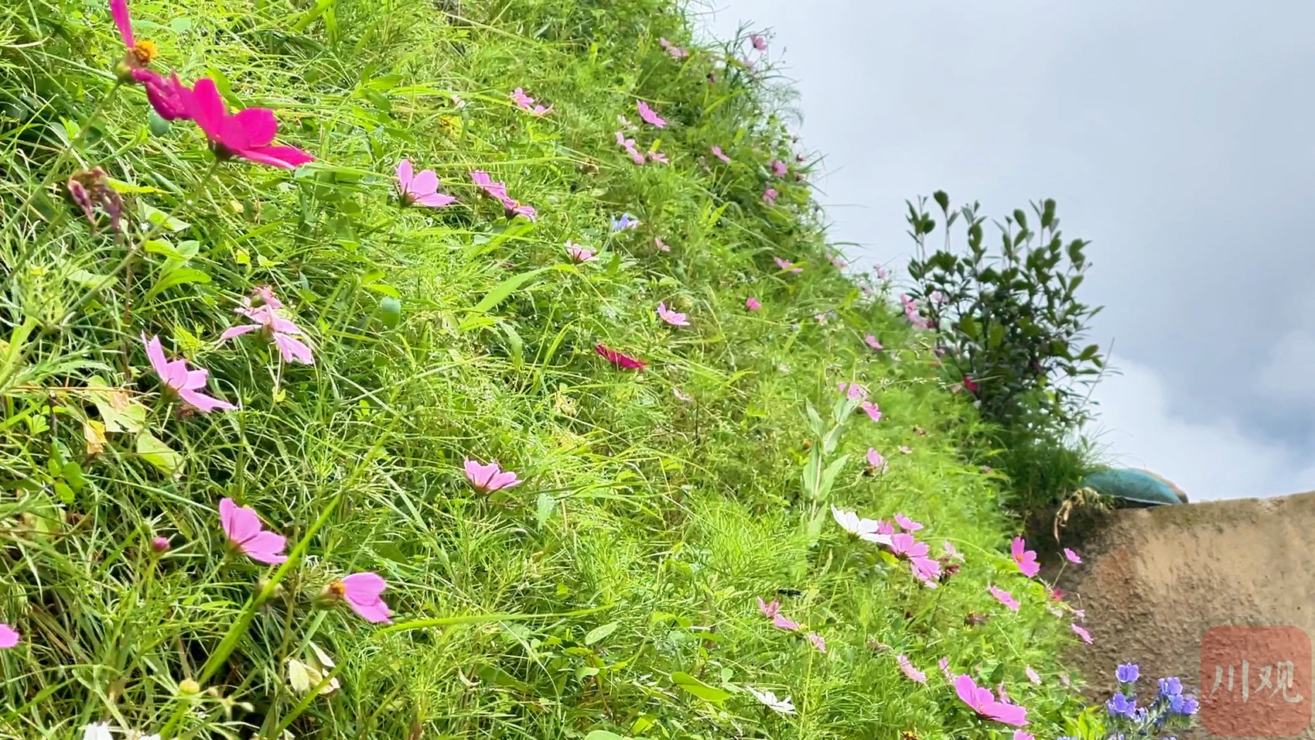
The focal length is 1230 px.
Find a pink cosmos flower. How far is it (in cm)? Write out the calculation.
Position in the image: (240, 129)
Edge pixels: (186, 97), (298, 165)
Apparent span = sqrt((298 - 186)^2 + (165 - 97)^2) = 131 px
Actual span ≈ 7.0 cm
Depth = focal length * actual span / apparent span = 1230 * 7.0 / 131 = 65.7 cm
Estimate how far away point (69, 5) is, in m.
0.795
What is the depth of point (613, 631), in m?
0.747
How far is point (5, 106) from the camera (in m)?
0.774
